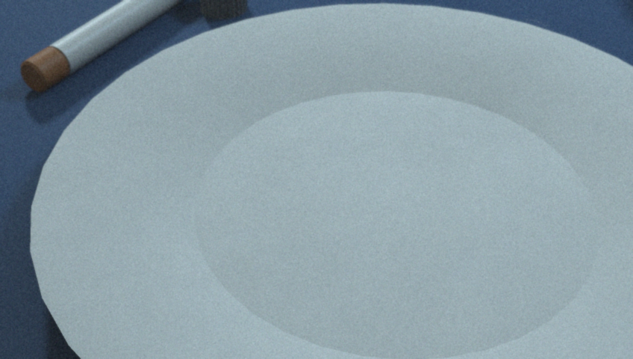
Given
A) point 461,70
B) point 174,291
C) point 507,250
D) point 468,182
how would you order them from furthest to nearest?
point 461,70 → point 468,182 → point 507,250 → point 174,291

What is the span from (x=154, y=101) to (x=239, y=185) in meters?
0.05

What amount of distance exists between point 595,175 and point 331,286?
10.8 cm

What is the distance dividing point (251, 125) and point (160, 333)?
0.373 ft

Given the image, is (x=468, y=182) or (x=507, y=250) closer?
(x=507, y=250)

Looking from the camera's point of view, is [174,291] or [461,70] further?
[461,70]

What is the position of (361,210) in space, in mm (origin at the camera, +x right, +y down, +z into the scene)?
(15, 11, 300)

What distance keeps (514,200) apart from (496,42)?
91mm

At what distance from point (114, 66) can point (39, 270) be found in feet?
0.46

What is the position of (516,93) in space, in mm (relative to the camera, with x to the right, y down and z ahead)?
(79, -34, 348)

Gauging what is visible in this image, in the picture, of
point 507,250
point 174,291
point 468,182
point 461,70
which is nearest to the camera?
point 174,291

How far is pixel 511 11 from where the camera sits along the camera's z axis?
16.41 inches

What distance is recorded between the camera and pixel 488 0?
16.75 inches

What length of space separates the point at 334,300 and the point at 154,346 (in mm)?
57

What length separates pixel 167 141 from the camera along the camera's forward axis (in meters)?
0.32

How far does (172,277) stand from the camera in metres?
0.27

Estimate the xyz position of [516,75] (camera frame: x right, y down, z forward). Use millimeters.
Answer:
(81, -42, 354)

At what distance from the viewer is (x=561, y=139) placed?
0.33 metres

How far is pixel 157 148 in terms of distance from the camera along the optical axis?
31.7 centimetres

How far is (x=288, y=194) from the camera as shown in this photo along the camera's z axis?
0.31 m

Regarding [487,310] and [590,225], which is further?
[590,225]

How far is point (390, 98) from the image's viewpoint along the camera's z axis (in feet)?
1.16

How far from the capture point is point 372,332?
25.8cm
